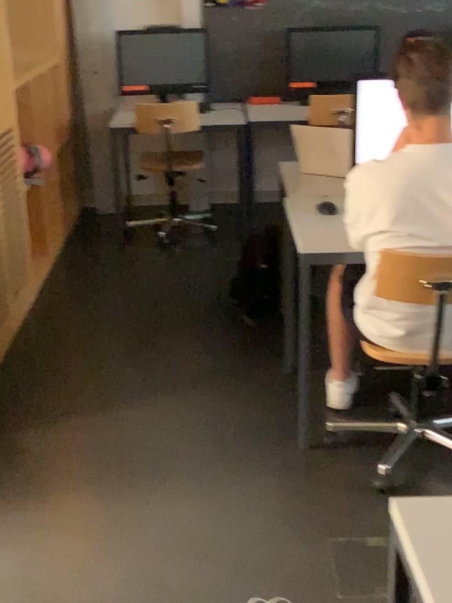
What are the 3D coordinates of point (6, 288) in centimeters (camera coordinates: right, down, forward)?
(-99, -6, 443)

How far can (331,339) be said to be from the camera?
361 centimetres

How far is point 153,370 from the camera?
4.01 meters

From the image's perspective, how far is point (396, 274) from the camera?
2.85 metres

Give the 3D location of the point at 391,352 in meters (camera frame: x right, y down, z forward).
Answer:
(0.51, 0.16, 2.99)

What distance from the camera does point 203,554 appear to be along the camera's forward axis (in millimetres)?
2733

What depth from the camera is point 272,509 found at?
9.72ft

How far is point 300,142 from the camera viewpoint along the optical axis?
4061mm

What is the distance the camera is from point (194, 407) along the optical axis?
3.66 meters

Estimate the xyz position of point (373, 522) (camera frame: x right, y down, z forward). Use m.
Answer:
(0.44, 0.66, 2.91)

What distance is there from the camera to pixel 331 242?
307 centimetres

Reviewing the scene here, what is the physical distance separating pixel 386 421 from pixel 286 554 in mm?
804

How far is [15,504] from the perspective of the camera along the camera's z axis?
9.92 ft
